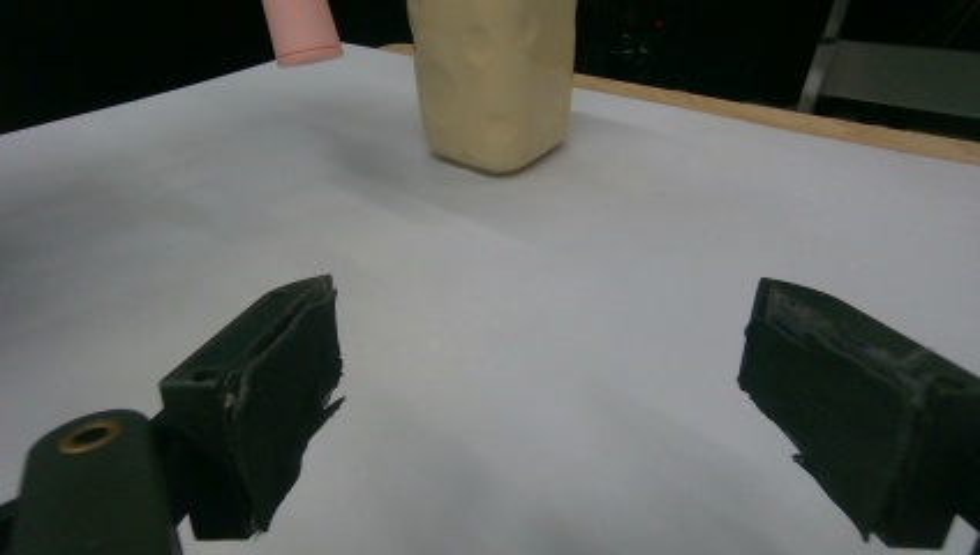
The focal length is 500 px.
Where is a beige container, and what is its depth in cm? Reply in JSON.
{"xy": [498, 79], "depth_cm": 28.2}
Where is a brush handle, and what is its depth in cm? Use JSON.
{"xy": [303, 28], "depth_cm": 23.2}
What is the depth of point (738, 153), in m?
0.34
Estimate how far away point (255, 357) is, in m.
0.07
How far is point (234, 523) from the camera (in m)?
0.07
